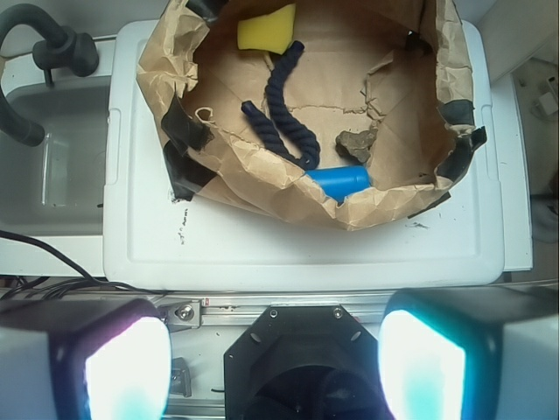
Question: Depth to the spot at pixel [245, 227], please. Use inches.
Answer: 11.1 inches.

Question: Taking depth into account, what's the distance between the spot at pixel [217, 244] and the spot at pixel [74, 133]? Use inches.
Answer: 7.9 inches.

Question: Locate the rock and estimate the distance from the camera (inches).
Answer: [356, 144], 11.3 inches

